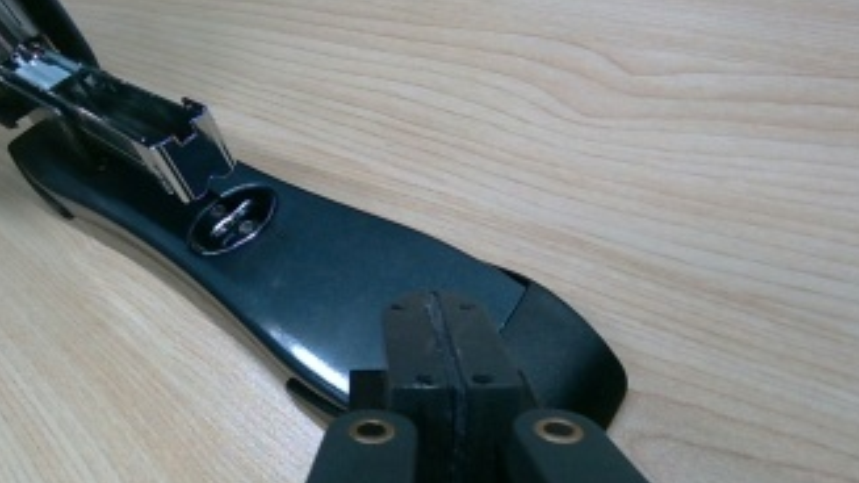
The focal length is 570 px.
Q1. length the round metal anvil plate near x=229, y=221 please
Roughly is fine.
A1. approx. 3 centimeters

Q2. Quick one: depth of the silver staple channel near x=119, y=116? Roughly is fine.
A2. approx. 16 centimeters

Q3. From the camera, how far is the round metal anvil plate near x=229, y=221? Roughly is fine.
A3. approx. 16 centimeters

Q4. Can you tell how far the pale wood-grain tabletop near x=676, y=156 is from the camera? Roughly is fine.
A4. approx. 16 centimeters

